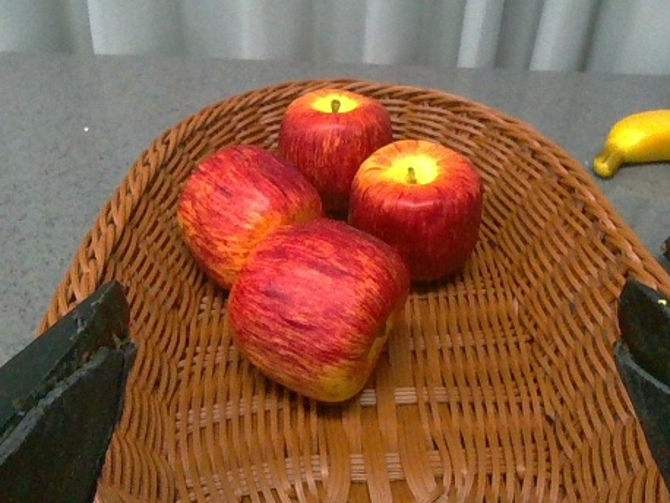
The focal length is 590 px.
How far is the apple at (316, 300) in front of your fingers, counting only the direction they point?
85 millimetres
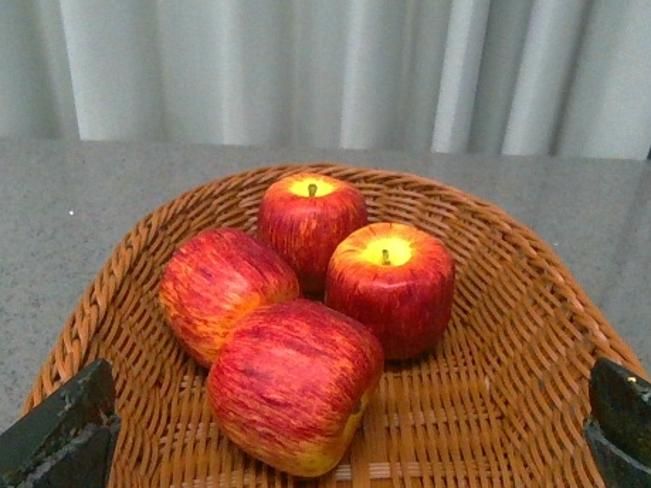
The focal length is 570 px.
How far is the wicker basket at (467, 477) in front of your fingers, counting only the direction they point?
86 millimetres
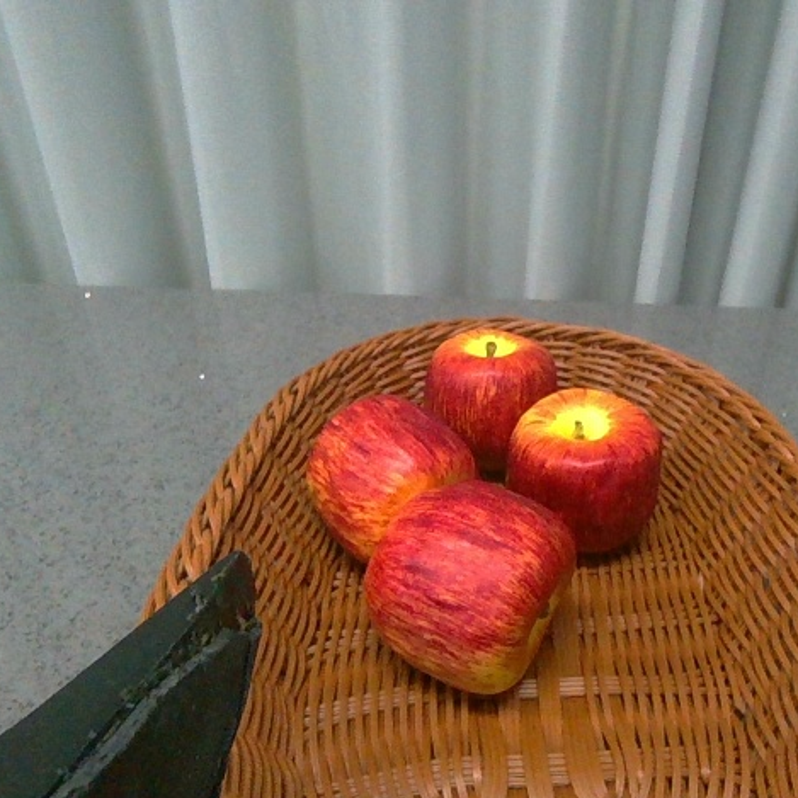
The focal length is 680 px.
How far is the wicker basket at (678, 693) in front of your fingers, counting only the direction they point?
86 millimetres
